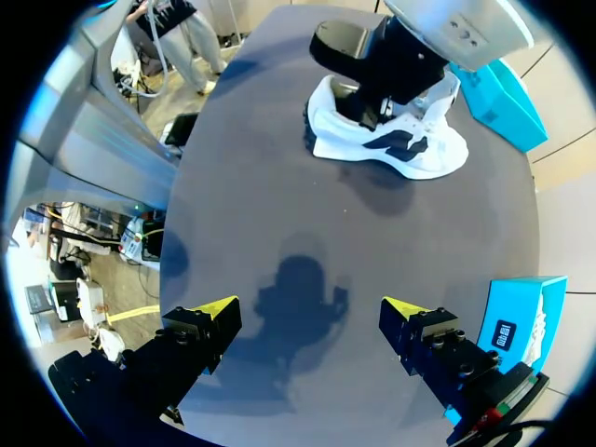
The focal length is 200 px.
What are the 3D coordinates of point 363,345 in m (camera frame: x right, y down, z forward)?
(0.082, 0.183, 0.260)

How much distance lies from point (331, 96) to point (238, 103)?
22.4cm

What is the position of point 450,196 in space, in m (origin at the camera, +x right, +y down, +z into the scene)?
(0.254, -0.060, 0.289)

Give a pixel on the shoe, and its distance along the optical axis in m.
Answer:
[391,140], 0.224 m

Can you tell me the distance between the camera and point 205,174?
29.0 centimetres

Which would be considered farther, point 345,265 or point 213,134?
point 213,134

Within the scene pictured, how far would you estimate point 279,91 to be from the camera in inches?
12.30

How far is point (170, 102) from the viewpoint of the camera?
3.896 ft

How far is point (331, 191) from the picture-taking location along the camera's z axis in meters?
0.29

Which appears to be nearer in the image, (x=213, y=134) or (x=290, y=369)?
(x=290, y=369)

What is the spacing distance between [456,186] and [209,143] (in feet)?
1.53

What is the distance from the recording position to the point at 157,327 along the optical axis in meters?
0.97

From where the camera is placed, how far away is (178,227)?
0.916ft

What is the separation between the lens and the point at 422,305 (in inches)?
10.51

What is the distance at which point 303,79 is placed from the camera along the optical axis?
317 mm

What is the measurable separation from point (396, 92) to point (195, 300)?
38.8 cm

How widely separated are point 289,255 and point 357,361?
0.20m
